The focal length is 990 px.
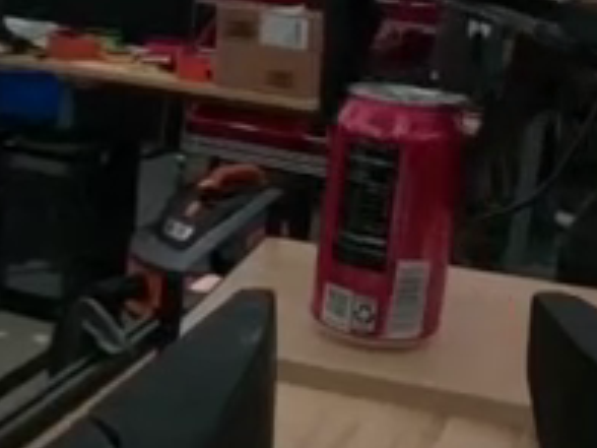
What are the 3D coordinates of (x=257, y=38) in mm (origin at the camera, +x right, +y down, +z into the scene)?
(-121, -554, 2919)

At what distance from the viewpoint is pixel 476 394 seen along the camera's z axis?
44.7 centimetres

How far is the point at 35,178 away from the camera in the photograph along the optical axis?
3036mm

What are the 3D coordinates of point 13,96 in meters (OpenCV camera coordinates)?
(-0.982, -0.445, 3.412)

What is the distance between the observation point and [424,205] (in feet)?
1.529

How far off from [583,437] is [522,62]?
15.21 inches

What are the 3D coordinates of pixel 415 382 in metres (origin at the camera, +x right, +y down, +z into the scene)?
(0.054, 0.072, 0.455)

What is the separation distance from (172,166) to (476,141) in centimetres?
314.1

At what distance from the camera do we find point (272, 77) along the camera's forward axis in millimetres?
2932

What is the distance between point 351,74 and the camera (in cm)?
49.7

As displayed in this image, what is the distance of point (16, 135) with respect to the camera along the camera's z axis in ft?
10.246

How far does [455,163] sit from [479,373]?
10.0cm

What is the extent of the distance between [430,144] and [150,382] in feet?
1.259

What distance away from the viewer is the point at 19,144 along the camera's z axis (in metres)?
3.081

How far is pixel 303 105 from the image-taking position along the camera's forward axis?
284.7 centimetres

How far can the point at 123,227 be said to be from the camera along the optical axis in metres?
3.293
